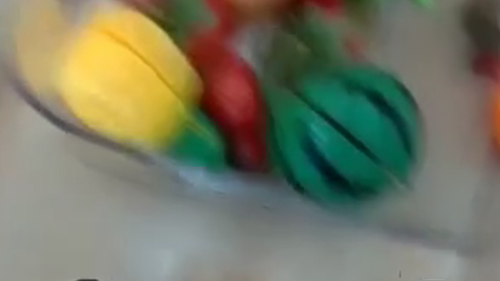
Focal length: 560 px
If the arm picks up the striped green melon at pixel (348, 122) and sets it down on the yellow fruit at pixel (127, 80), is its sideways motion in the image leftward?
Yes.

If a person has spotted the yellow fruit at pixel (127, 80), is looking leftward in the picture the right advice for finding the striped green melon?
No.

